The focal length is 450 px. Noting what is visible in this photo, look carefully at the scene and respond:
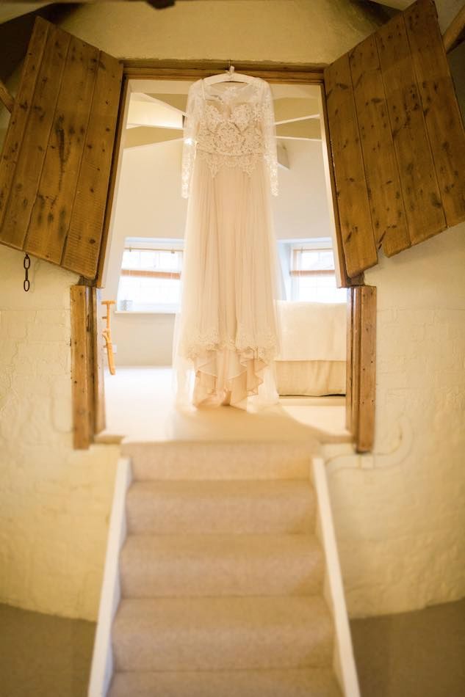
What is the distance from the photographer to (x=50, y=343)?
2.21 m

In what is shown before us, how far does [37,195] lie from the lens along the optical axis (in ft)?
6.66

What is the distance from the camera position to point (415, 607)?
223cm

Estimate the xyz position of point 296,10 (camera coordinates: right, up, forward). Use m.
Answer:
(0.34, 1.77, 2.36)

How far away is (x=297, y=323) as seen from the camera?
11.2 feet

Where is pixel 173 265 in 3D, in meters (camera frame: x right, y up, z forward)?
(-0.83, 1.17, 6.36)

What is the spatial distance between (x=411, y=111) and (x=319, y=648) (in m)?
2.30

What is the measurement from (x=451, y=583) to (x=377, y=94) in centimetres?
246

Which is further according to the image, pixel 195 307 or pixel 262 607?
pixel 195 307

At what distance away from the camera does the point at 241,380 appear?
301 centimetres

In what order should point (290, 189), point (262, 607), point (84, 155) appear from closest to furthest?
point (262, 607)
point (84, 155)
point (290, 189)

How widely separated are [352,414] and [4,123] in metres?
2.43

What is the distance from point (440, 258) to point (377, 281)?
0.36 meters

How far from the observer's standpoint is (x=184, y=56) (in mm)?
2328

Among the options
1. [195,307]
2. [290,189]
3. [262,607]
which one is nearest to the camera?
[262,607]

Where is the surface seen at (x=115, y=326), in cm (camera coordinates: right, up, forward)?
(-157, 30, 604)

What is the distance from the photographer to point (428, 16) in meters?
2.09

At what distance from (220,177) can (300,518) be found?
2.01 m

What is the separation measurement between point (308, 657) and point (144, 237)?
5.33 m

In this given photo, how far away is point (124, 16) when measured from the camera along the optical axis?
2330mm

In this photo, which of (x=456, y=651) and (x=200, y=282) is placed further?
(x=200, y=282)

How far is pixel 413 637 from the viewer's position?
2.02m
